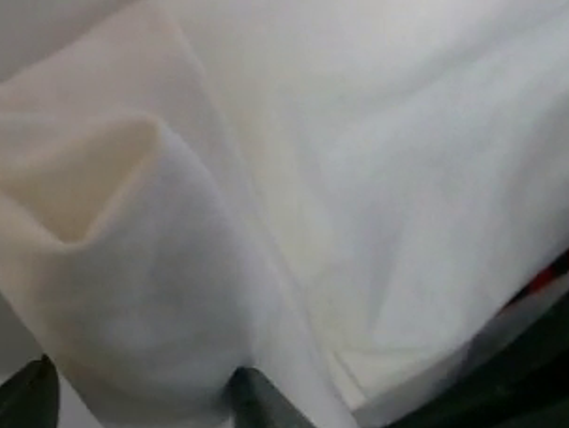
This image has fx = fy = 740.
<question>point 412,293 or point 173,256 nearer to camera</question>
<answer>The closer one is point 173,256.</answer>
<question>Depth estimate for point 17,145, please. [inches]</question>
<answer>4.4 inches or so.</answer>
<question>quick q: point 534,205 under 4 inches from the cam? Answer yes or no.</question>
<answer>No</answer>
